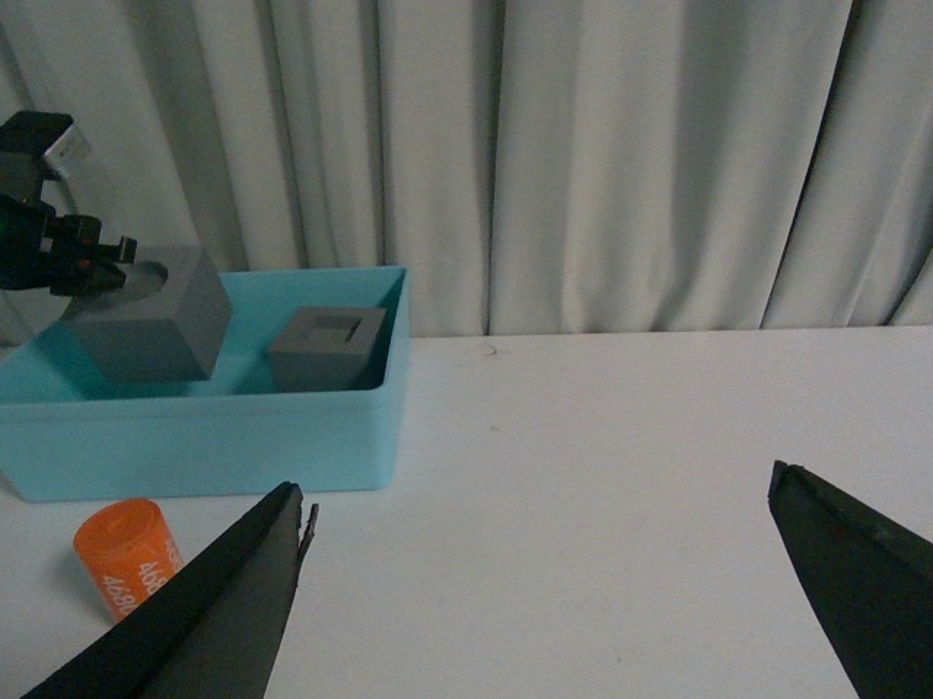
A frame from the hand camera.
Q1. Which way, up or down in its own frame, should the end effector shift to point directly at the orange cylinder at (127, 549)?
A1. Go down.

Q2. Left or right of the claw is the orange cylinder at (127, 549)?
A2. From what I can see, left.

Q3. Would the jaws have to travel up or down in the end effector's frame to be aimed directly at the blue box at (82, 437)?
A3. You'd move down.

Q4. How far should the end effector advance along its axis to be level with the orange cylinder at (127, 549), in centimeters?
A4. About 15.3 cm along the axis.

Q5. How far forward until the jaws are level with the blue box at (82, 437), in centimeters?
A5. Around 26.5 cm to go.

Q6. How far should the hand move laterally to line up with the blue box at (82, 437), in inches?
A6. About 11.7 in to the left.

